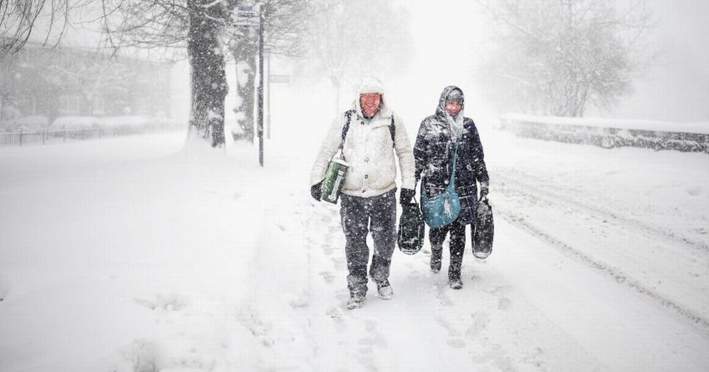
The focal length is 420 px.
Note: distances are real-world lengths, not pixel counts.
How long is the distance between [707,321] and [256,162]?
9696 mm

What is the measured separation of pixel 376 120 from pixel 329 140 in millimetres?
506

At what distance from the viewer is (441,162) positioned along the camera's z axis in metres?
4.33

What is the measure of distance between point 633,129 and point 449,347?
11.8 m

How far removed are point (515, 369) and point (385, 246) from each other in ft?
5.17

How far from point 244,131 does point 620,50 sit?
20.0 metres

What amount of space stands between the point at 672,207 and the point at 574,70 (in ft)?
53.1

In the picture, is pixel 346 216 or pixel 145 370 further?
pixel 346 216

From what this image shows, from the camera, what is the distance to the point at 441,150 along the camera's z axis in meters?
4.33

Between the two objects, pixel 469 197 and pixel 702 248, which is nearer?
pixel 469 197

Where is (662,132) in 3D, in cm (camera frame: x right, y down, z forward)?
(834, -143, 1102)

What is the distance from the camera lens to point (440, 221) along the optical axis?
14.3ft

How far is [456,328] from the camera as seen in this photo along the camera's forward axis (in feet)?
11.9

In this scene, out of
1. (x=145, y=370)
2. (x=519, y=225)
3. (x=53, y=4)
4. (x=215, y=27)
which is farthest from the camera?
(x=215, y=27)

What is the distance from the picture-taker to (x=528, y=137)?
18.6 meters

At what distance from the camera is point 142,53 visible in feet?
127

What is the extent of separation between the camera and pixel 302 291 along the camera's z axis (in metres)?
4.31

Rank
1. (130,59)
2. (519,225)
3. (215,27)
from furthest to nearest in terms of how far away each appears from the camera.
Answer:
(130,59), (215,27), (519,225)

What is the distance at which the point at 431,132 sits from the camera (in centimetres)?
433

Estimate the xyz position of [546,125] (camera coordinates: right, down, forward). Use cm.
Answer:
(790, -251, 1702)

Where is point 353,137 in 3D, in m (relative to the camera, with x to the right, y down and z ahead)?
(-0.01, -0.47, 4.04)

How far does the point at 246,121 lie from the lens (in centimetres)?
1424

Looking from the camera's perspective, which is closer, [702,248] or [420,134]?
[420,134]
